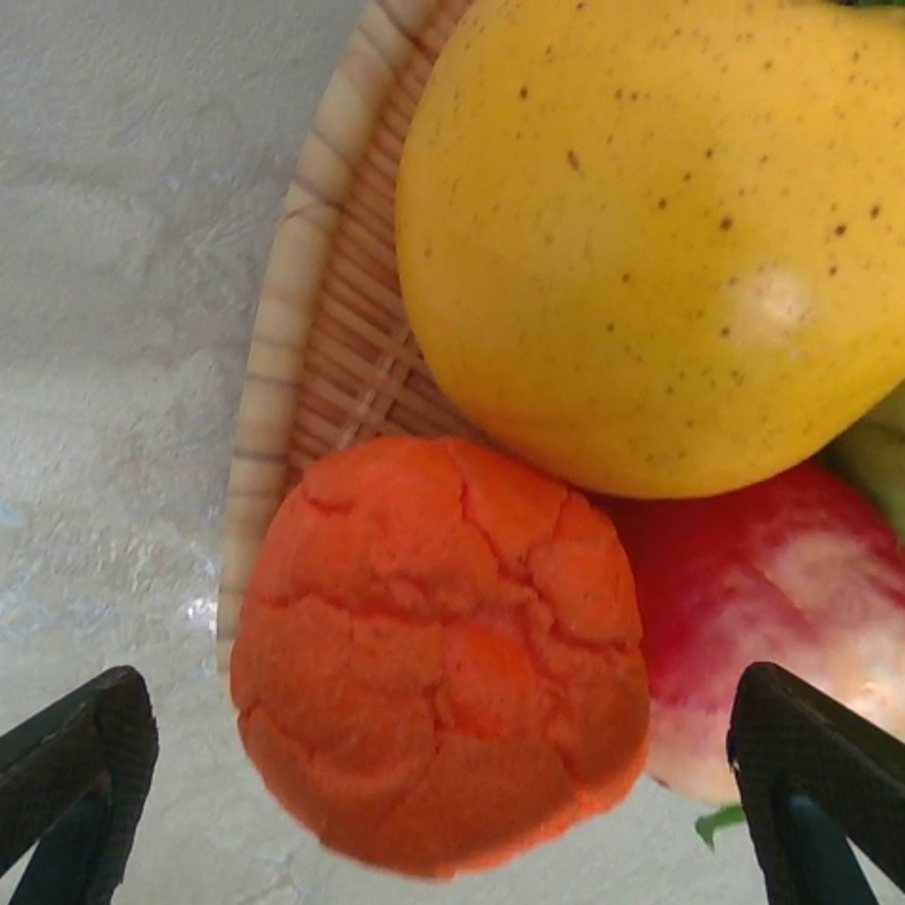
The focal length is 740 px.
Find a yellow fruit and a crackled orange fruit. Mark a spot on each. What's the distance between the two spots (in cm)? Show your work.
Yellow fruit: at (694, 227), depth ≈ 7.6 cm
Crackled orange fruit: at (440, 651), depth ≈ 9.3 cm
Difference across the image ≈ 5.5 cm
Depth difference = 9.3 − 7.6 = 1.7 cm
Straight-line distance = √(difference across the image² + depth difference²) = √(5.5² + 1.7²) = 5.8 cm
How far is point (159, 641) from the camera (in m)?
0.17
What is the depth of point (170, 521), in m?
0.16
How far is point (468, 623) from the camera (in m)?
0.09
